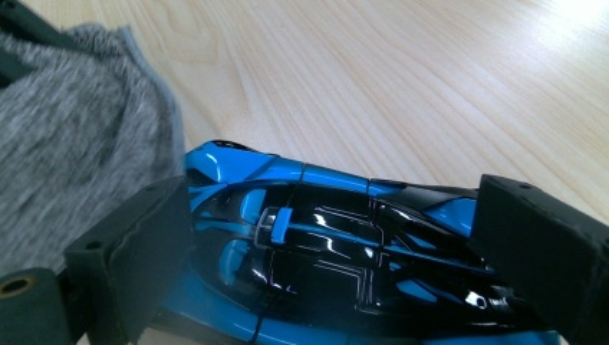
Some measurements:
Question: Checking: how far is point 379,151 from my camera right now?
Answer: 15.2 cm.

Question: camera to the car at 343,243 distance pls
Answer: 9.1 cm.

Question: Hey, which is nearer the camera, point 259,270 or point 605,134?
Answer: Point 259,270.

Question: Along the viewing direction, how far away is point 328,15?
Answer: 21.9 cm.

